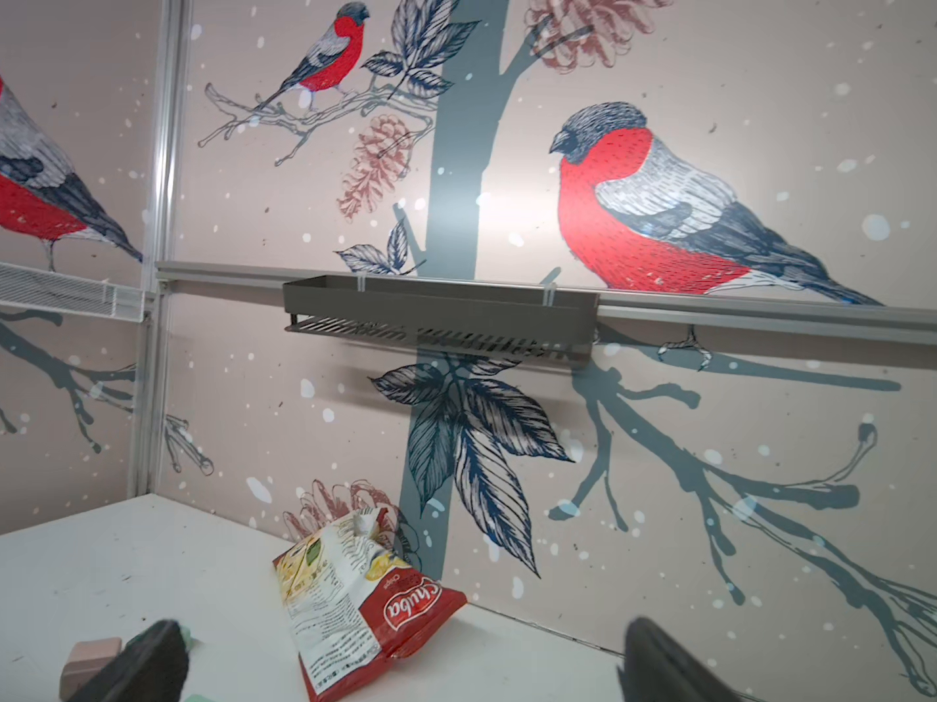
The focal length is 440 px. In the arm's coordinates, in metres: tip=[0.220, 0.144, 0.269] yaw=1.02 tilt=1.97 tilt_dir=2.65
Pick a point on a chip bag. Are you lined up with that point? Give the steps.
Chip bag: pixel (361, 613)
Going straight down, the gripper lands: below the picture
Error right in the picture ~ -0.014 m
Error up in the picture ~ 0.378 m
Picture right, in the arm's axes = (cos(yaw), sin(yaw)) = (cos(1.02), sin(1.02)) = (0.523, 0.852)
Picture up, in the arm's axes = (-sin(yaw), cos(yaw)) = (-0.852, 0.523)
Move = error right * picture right + error up * picture up = -0.014 * (0.523, 0.852) + 0.378 * (-0.852, 0.523) = (-0.329, 0.186) m
Goal = tip + move = (0.220, 0.144) + (-0.329, 0.186) = (-0.109, 0.330) m
Length of the move = sqrt((-0.329)**2 + 0.186**2) = 0.378 m
Lined up (within 0.02 m)? 0.378 >= 0.02, so no
